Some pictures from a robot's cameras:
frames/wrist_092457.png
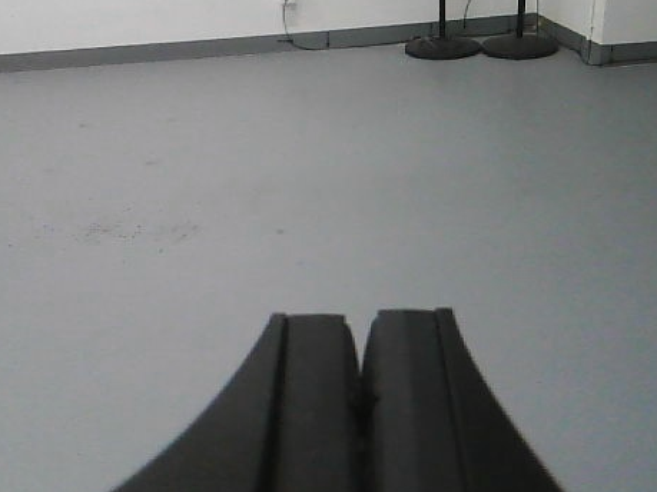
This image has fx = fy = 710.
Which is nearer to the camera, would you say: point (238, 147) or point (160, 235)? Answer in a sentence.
Out of point (238, 147) and point (160, 235), closest to the camera is point (160, 235).
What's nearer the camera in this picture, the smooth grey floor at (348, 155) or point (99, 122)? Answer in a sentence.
When the smooth grey floor at (348, 155) and point (99, 122) are compared by distance to the camera, the closer is the smooth grey floor at (348, 155).
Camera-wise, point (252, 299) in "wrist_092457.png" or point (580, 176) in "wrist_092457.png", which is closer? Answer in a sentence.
Of point (580, 176) in "wrist_092457.png" and point (252, 299) in "wrist_092457.png", the one nearer the lens is point (252, 299) in "wrist_092457.png".
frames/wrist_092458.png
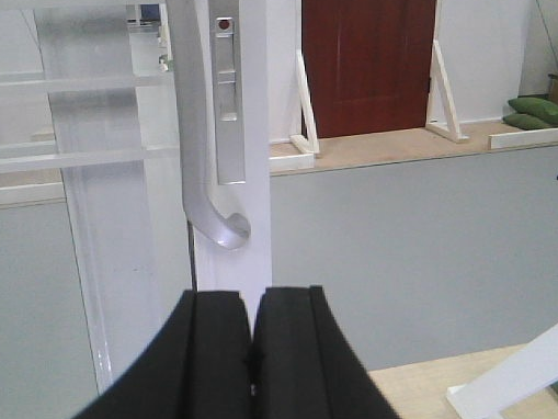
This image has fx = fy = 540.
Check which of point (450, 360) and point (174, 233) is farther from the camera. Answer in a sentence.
Between point (174, 233) and point (450, 360), the one that lies farther from the camera is point (450, 360).
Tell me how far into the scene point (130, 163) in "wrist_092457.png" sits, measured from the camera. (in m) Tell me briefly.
Point (130, 163) in "wrist_092457.png" sits 2.58 meters from the camera.
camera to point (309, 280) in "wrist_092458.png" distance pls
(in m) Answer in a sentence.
Seen from the camera, point (309, 280) in "wrist_092458.png" lies at a depth of 1.92 meters.
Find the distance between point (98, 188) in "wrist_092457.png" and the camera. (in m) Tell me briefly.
Point (98, 188) in "wrist_092457.png" sits 2.42 meters from the camera.
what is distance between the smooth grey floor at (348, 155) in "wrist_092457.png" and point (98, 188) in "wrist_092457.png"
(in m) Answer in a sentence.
The segment joining the smooth grey floor at (348, 155) in "wrist_092457.png" and point (98, 188) in "wrist_092457.png" has a length of 0.86 meters.
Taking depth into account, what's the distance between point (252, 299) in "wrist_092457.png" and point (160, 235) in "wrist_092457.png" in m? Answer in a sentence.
In the real scene, point (252, 299) in "wrist_092457.png" and point (160, 235) in "wrist_092457.png" are separated by 0.47 meters, point to point.
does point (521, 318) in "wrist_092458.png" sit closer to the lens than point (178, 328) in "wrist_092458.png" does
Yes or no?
No
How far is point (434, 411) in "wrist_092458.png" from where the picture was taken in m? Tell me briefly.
The depth of point (434, 411) in "wrist_092458.png" is 1.35 meters.
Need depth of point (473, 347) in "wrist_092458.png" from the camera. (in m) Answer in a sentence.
From the look of it, point (473, 347) in "wrist_092458.png" is 1.59 meters from the camera.
